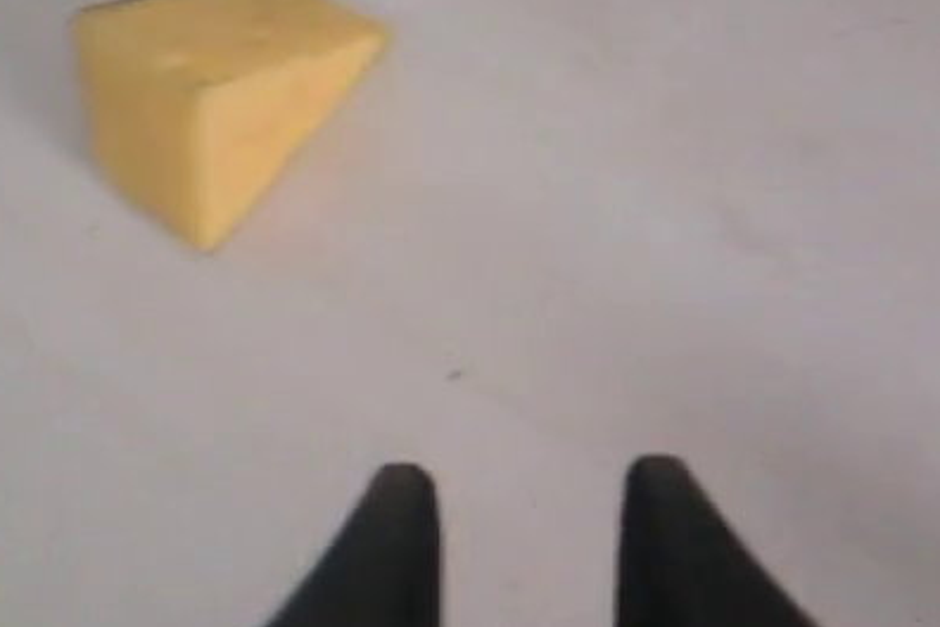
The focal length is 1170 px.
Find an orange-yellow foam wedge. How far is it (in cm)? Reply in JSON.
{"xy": [217, 93], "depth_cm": 23.5}
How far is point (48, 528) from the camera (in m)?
0.238
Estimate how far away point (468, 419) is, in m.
0.243
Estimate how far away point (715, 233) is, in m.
0.258
